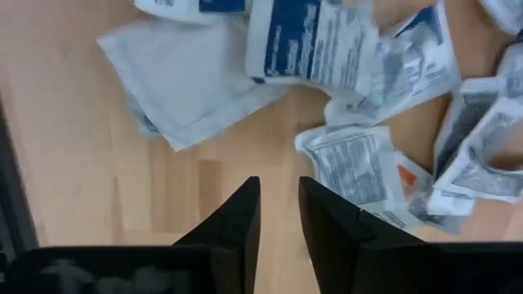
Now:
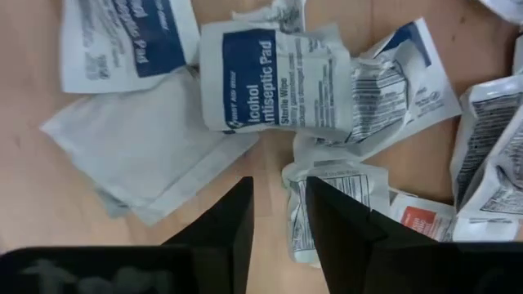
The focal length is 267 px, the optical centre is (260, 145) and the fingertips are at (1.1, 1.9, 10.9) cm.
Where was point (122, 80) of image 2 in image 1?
[184, 11]
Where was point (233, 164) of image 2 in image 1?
[261, 110]
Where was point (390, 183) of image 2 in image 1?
[391, 140]
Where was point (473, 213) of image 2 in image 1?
[445, 186]
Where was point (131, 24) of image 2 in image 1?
out of view
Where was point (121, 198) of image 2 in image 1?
[153, 122]
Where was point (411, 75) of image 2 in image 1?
[426, 51]
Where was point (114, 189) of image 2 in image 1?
[150, 111]
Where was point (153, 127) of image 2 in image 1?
[199, 62]
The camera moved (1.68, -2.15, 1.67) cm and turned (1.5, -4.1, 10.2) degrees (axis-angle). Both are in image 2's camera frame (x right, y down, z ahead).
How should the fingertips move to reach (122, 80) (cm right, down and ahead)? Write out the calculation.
Match in image 1: (184, 11)
Lens distortion: small
Without the rotation = (184, 11) rotated by (-1.5, 4.1, -10.2) degrees = (184, 36)
Parallax in x = 184 − 122 = 62 px
Pixels from centre = 184 − 260 = -76 px
Depth = (focal length × move right − pixels from centre × move ahead) / parallax = (267 × 1.68 − (-76) × 1.67) / 62 = (448.56 − (-126.92)) / 62 = 575.48 / 62 = 9.3 cm
Right of the camera = (x − centre x) × depth / focal length = (122 − 260) × 9.3 / 267 = -4.8 cm
Down from the camera = (y − centre y) × depth / focal length = (80 − 145) × 9.3 / 267 = -2.3 cm
Offset = (right, down, depth) − fingertips = (-4.8, -2.3, 9.3) − (1.1, 1.9, 10.9) = (-5.9, -4.2, -1.6) cm
Between the fingers? no
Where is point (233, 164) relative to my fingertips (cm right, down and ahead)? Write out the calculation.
Match in image 1: (261, 110)
Lens distortion: small
Without the rotation = (261, 110) rotated by (-1.5, 4.1, -10.2) degrees = (274, 116)
Parallax in y = 116 − 164 = -48 px
Pixels from centre = 116 − 145 = -29 px
Depth = (focal length × move down − pixels from centre × move ahead) / parallax = (267 × (-2.15) − (-29) × 1.67) / (-48) = (-574.05 − (-48.43)) / (-48) = -525.62 / (-48) = 11.0 cm
Right of the camera = (x − centre x) × depth / focal length = (233 − 260) × 11.0 / 267 = -1.1 cm
Down from the camera = (y − centre y) × depth / focal length = (164 − 145) × 11.0 / 267 = 0.8 cm
Offset = (right, down, depth) − fingertips = (-1.1, 0.8, 11.0) − (1.1, 1.9, 10.9) = (-2.2, -1.1, 0.1) cm
Between the fingers? maybe
